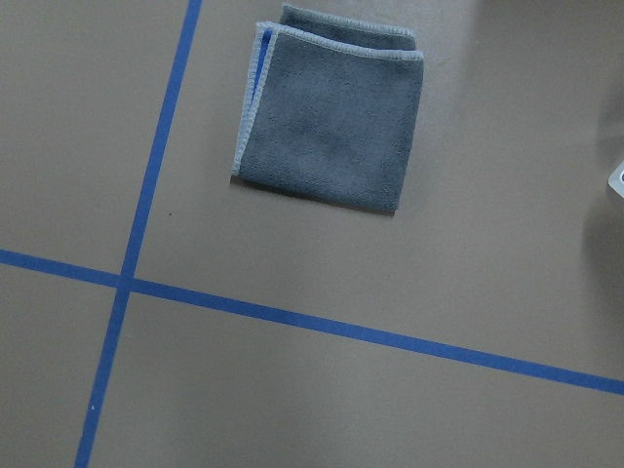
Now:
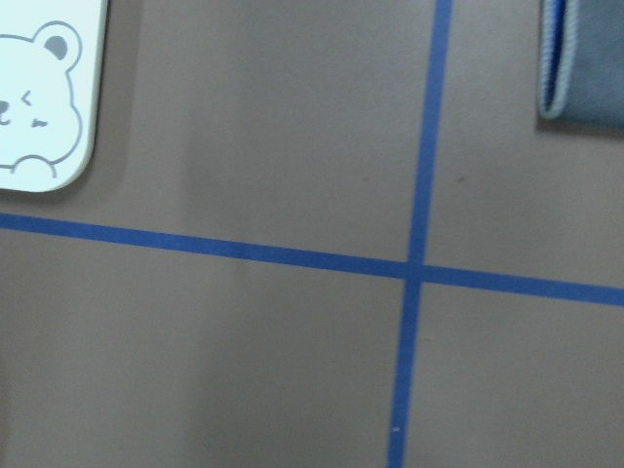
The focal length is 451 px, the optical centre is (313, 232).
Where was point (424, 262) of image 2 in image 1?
[133, 276]
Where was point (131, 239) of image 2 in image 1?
out of view
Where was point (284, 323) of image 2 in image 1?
[14, 315]
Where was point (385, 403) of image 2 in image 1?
[88, 386]
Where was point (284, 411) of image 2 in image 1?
[4, 388]
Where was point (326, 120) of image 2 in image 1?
[71, 154]
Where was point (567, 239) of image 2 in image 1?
[243, 268]
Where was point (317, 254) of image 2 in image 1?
[49, 261]
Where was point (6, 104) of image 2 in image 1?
out of view
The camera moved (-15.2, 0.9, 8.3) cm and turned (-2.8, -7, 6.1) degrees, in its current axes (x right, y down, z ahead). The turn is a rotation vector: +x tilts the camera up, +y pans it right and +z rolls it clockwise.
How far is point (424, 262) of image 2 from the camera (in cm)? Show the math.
Match in image 1: (133, 276)
Lens distortion: small
With the camera's turn undone = (133, 276) rotated by (2.8, 7, -6.1) degrees = (199, 268)
Disparity in x = 199 - 424 = -225 px
Pixels from centre = 199 - 313 = -114 px
Depth = (focal length * move right - pixels from centre * move ahead) / disparity = (451 * (-15.2) - (-114) * 8.3) / (-225) = (-6855.2 - (-946.2)) / (-225) = -5909 / (-225) = 26.3 cm
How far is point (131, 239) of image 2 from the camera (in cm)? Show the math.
Match in image 1: out of view, so can't triangulate
Depth ≈ 28.4 cm
